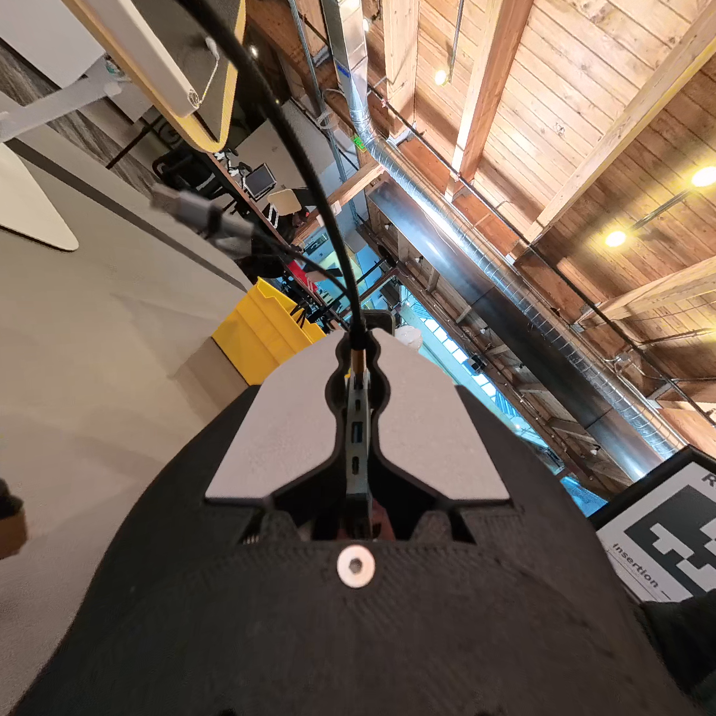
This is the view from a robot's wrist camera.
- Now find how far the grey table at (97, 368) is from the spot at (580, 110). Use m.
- About 3.74 m, straight-line.
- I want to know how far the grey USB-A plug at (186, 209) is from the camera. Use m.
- It's 0.15 m away.
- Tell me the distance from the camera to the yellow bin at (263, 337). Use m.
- The camera is 0.39 m from the yellow bin at (263, 337).
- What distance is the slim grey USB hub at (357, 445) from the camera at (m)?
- It's about 0.13 m away.
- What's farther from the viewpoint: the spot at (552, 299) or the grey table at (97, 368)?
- That would be the spot at (552, 299).
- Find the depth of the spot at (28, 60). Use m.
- It's 3.01 m away.
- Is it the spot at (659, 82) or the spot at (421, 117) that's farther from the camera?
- I'd go with the spot at (421, 117).
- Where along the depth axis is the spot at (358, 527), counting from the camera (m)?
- About 0.11 m from the camera.
